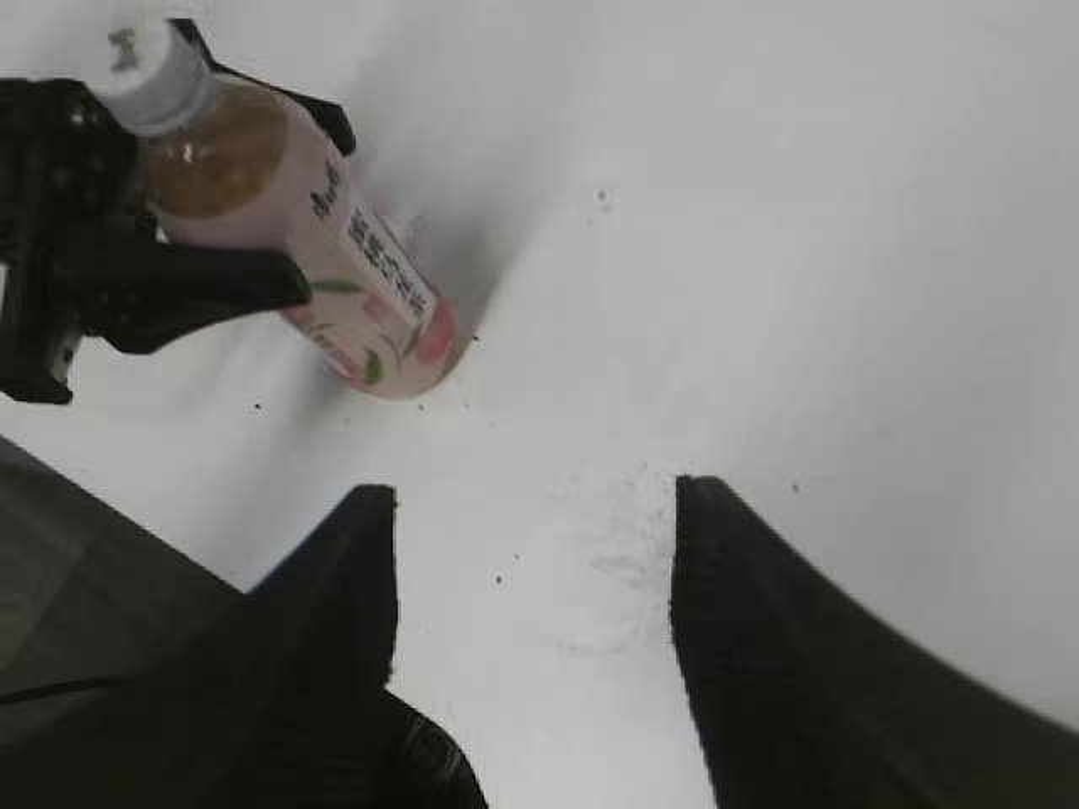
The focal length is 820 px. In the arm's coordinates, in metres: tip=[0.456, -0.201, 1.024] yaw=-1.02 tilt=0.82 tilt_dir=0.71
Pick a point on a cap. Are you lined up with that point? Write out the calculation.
Cap: at (152, 80)
Where the gripper would land, going straight down: (626, 648)
Error right in the image ≈ -0.116 m
Error up in the image ≈ 0.147 m
Image right, in the arm's axes = (cos(yaw), sin(yaw)) = (cos(-1.02), sin(-1.02)) = (0.523, -0.852)
Image up, in the arm's axes = (-sin(yaw), cos(yaw)) = (0.852, 0.523)
Move = error right × image right + error up × image up = -0.116 × (0.523, -0.852) + 0.147 × (0.852, 0.523) = (0.065, 0.176) m
Target = tip + move = (0.456, -0.201) + (0.065, 0.176) = (0.521, -0.025) m
Length of the move = √(0.065² + 0.176²) = 0.188 m
Lined up (within 0.02 m)? 0.188 ≥ 0.02, so no
